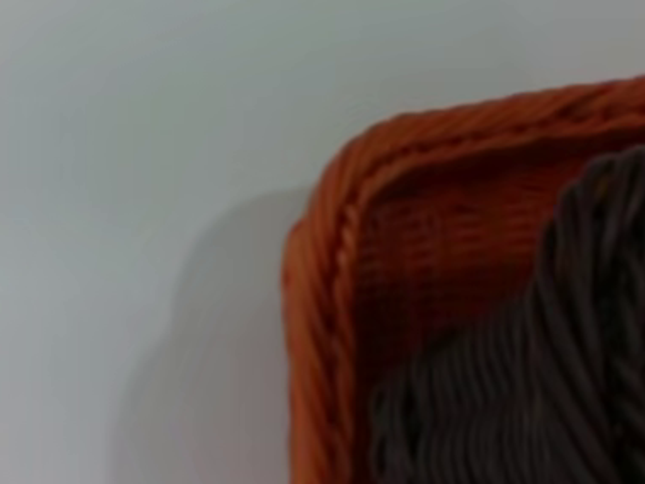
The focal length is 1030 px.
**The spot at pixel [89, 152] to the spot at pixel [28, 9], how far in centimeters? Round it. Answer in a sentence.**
The estimated distance from the spot at pixel [28, 9] to the spot at pixel [89, 152] is 5 cm.

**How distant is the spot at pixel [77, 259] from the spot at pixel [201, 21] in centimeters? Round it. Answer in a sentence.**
distance from the spot at pixel [201, 21] to the spot at pixel [77, 259] is roughly 9 cm

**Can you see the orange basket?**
yes

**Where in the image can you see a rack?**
I don't see a rack.

